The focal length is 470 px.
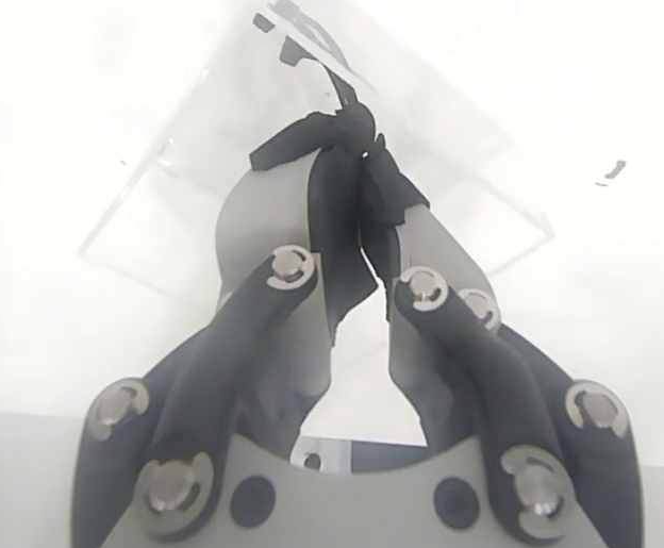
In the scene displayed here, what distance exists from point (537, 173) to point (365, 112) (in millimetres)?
71

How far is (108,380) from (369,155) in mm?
220

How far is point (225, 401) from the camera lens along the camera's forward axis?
0.079 metres

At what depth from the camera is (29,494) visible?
2.582 metres

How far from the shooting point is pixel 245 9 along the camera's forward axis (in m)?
0.122

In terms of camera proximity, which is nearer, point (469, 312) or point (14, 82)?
point (469, 312)

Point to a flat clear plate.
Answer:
(452,149)

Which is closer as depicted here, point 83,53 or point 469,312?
point 469,312

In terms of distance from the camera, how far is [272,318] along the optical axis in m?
0.090

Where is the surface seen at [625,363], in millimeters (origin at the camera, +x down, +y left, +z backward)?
(40, -142, -235)

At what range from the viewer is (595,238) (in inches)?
6.95

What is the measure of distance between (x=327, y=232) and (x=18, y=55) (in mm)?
114

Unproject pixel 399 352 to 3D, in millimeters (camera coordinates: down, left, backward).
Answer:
(14, -14, -98)

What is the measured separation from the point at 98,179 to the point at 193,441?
0.443 feet

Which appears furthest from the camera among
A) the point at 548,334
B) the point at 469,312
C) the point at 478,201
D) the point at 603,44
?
the point at 548,334

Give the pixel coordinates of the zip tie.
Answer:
[341,87]

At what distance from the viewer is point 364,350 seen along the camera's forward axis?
0.803 ft

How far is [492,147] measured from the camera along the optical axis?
0.150m

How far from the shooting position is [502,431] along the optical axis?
0.236ft
